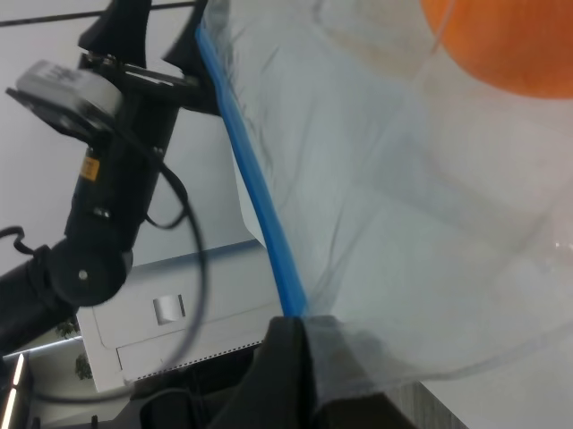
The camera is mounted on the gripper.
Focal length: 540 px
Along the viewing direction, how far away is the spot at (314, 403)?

Roughly 88 millimetres from the viewpoint.

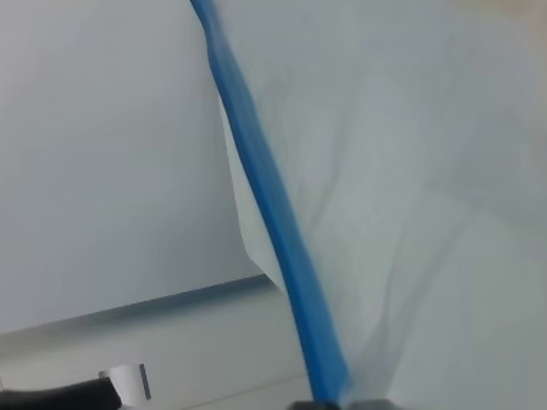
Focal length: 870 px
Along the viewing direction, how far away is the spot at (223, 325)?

Roughly 1381 millimetres from the viewpoint.

